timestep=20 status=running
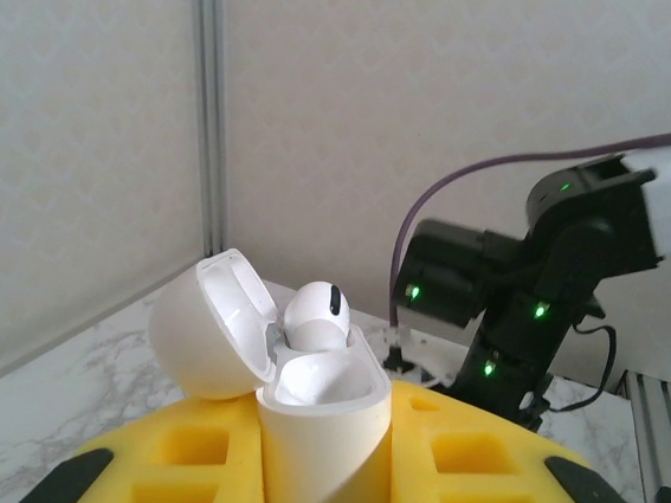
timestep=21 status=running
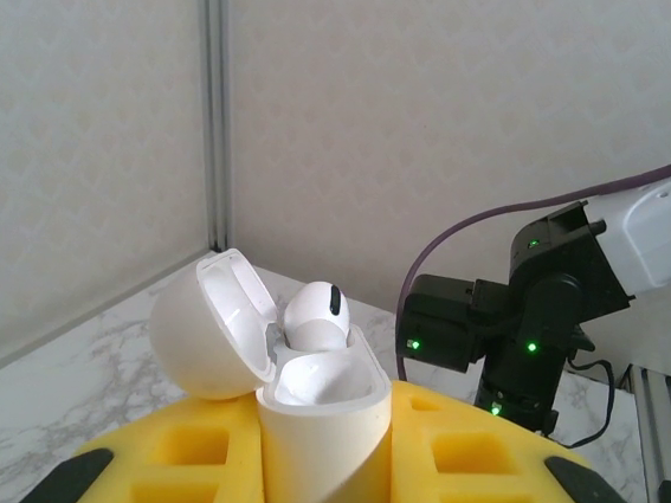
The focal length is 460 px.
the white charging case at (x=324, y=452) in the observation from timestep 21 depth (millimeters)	63
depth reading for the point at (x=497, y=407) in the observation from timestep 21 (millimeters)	355
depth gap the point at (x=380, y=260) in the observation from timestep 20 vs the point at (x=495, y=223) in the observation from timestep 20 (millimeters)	105
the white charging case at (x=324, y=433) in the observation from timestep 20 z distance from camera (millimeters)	62
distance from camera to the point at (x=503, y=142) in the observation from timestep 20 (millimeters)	636
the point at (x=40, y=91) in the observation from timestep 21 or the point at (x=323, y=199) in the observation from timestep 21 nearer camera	point at (x=40, y=91) in the observation from timestep 21
